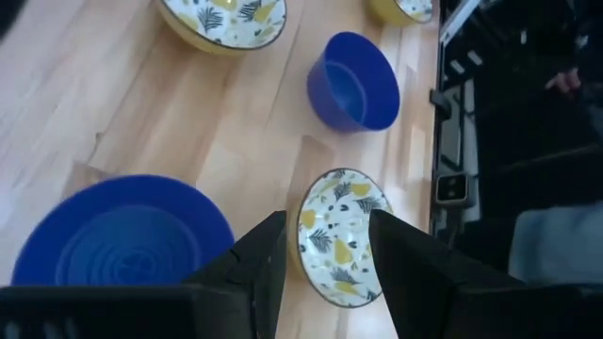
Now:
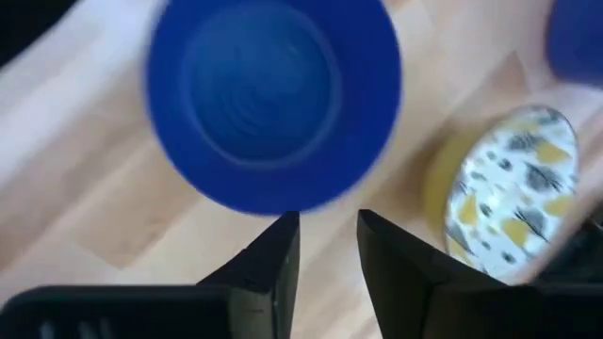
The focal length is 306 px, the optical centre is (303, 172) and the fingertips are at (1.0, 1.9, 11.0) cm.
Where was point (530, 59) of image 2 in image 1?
[320, 132]
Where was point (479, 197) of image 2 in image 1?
[342, 238]
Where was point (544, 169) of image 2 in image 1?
[364, 198]
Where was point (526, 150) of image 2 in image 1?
[346, 193]
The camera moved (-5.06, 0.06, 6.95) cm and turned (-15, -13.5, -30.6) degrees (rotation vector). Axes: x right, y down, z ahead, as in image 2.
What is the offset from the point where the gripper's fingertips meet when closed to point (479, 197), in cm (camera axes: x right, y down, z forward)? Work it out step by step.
In image 1: (342, 238)
Lens distortion: small
Corrected for the turn = (342, 238) rotated by (15, 13.5, 30.6) degrees = (394, 191)
Parallax in x = 394 - 479 = -85 px
Pixels from centre = 394 - 303 = 91 px
Depth = (focal length * move right - pixels from centre * move ahead) / parallax = (306 * (-5.06) - 91 * 6.95) / (-85) = (-1548.36 - 632.45) / (-85) = -2180.81 / (-85) = 25.7 cm
Right of the camera = (x - centre x) * depth / focal length = (479 - 303) * 25.7 / 306 = 14.8 cm
Down from the camera = (y - centre y) * depth / focal length = (197 - 172) * 25.7 / 306 = 2.1 cm
Offset = (right, down, depth) - fingertips = (14.8, 2.1, 25.7) - (1.0, 1.9, 11.0) = (13.8, 0.2, 14.7) cm
Between the fingers? no
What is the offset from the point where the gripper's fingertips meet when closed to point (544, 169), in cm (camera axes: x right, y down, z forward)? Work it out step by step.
In image 1: (364, 198)
Lens distortion: small
Corrected for the turn = (364, 198) rotated by (15, 13.5, 30.6) degrees = (438, 169)
Parallax in x = 438 - 544 = -106 px
Pixels from centre = 438 - 303 = 135 px
Depth = (focal length * move right - pixels from centre * move ahead) / parallax = (306 * (-5.06) - 135 * 6.95) / (-106) = (-1548.36 - 938.25) / (-106) = -2486.61 / (-106) = 23.5 cm
Right of the camera: about 18.7 cm
Down from the camera: about -0.3 cm
Offset = (right, down, depth) - fingertips = (18.7, -0.3, 23.5) - (1.0, 1.9, 11.0) = (17.7, -2.2, 12.5) cm
Between the fingers? no
